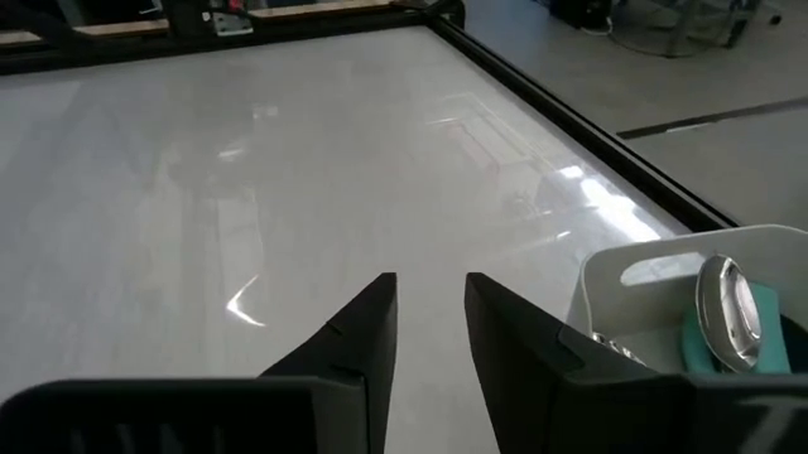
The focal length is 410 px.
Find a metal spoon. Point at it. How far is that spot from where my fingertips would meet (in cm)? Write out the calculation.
Where the fingertips would meet: at (444, 296), depth ≈ 10.9 cm
Metal spoon: at (725, 302), depth ≈ 21.0 cm
Forward = object depth - fingertip depth = 21.0 - 10.9 = 10.1 cm
Right of the fingertips ≈ 15.5 cm
Down from the fingertips ≈ 2.1 cm
Distance = sqrt(forward^2 + right^2 + down^2) = sqrt(10.1^2 + 15.5^2 + 2.1^2) = 18.6 cm
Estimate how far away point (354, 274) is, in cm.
29.5
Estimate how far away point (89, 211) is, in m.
0.343
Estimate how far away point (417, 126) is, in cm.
44.8
